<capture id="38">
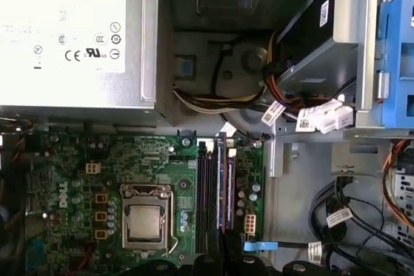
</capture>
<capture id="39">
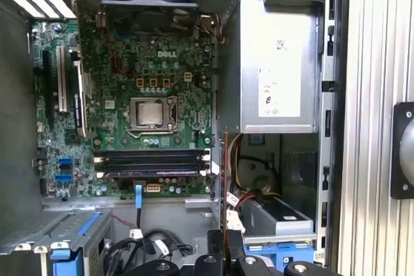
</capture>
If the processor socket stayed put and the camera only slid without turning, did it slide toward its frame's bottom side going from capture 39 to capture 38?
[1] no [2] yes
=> [1] no
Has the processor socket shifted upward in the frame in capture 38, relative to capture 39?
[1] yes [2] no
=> [2] no
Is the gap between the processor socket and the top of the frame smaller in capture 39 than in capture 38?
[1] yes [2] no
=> [1] yes
